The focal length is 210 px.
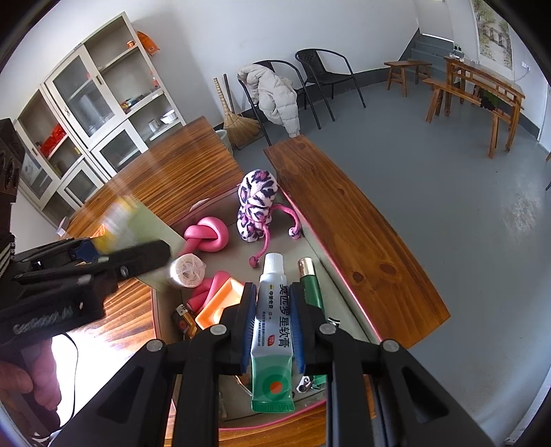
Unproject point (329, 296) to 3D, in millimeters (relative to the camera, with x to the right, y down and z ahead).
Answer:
(58, 61, 200)

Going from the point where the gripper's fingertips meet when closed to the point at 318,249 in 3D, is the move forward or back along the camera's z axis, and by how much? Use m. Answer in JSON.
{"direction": "forward", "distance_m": 0.085}

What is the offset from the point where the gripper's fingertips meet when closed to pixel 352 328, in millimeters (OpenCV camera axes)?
(75, 50, 45)

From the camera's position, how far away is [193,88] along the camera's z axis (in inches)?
59.24

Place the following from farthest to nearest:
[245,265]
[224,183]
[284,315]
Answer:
1. [224,183]
2. [245,265]
3. [284,315]

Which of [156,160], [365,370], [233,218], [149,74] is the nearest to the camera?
[365,370]

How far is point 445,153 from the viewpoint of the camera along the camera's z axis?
112.0cm

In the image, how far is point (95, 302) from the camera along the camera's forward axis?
0.270 ft

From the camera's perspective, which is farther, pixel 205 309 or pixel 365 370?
pixel 205 309

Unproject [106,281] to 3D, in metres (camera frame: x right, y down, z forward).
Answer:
(-0.099, 0.028, 0.097)

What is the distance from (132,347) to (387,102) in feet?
8.658

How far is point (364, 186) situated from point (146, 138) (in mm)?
1702

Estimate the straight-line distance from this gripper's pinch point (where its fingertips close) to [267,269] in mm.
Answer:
16

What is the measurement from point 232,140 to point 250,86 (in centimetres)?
54.7

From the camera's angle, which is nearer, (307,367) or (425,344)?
(307,367)

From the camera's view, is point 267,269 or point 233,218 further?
point 233,218

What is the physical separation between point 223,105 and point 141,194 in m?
1.629

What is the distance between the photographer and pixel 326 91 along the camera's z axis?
196.3 centimetres

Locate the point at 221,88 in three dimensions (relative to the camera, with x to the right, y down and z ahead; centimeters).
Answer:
(-45.6, -136.1, 158.3)

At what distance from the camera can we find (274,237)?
10.30 inches

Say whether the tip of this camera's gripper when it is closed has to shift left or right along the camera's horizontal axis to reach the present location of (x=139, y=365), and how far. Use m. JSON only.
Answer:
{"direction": "left", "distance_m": 0.051}

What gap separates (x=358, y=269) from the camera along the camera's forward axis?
50.9 centimetres

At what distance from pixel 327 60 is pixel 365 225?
6.900 feet

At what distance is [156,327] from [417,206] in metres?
1.290

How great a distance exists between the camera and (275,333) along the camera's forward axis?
105 mm

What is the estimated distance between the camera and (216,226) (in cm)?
25.5

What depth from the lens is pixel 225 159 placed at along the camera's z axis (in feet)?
1.404
